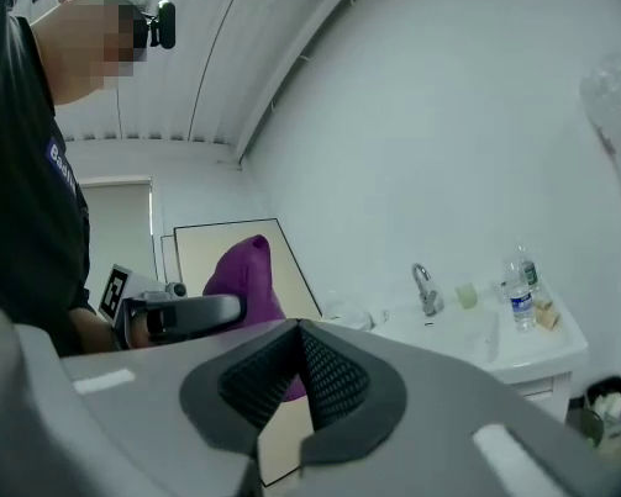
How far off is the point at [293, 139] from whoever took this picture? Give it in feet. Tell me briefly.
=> Around 4.5 ft.
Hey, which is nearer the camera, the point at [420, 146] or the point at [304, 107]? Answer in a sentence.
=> The point at [420, 146] is closest.
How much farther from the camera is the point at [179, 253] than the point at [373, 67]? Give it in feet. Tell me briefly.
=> Around 1.2 ft, I think.
